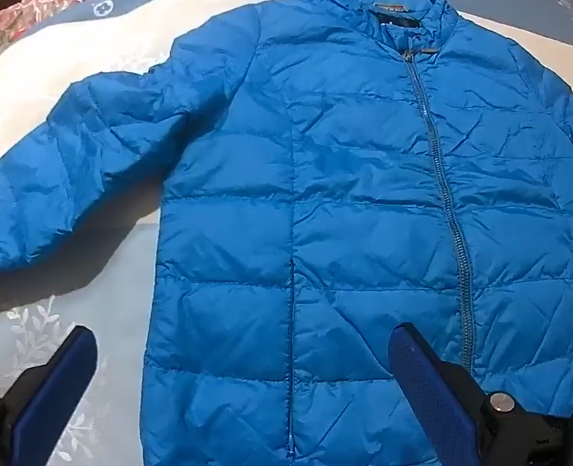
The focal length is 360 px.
[request] camera to point (x=116, y=317) distance pls
A rough figure will do.
[reply] 0.25 m
[request] Point (x=132, y=337) and point (x=238, y=316): distance? A rough figure will do.
[reply] 0.09 m
[request] If I drew a straight line from point (x=397, y=259) to point (x=165, y=295), how long would it be? A rough figure will do.
[reply] 0.16 m
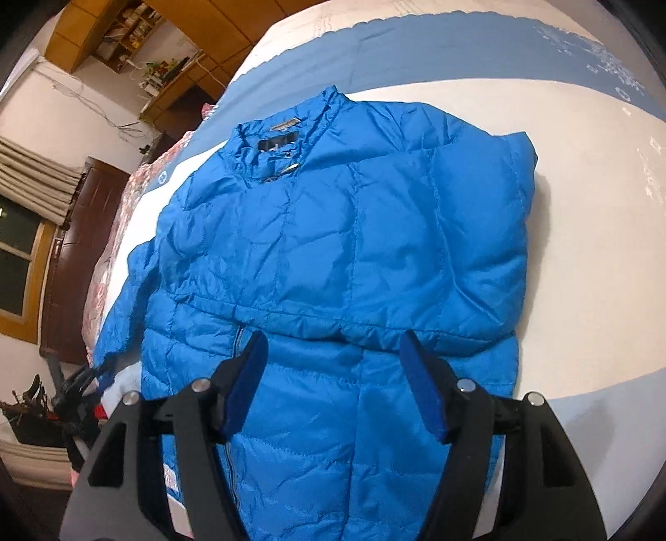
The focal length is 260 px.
[request] camera to point (x=437, y=122) distance pls
A rough figure will do.
[reply] 0.19 m
[request] Point (x=496, y=363) and point (x=143, y=112): distance? A rough figure will do.
[reply] 3.11 m
[request] If I drew a straight line from point (x=230, y=408) to point (x=311, y=392), how long would it be? A rough figure will do.
[reply] 0.11 m
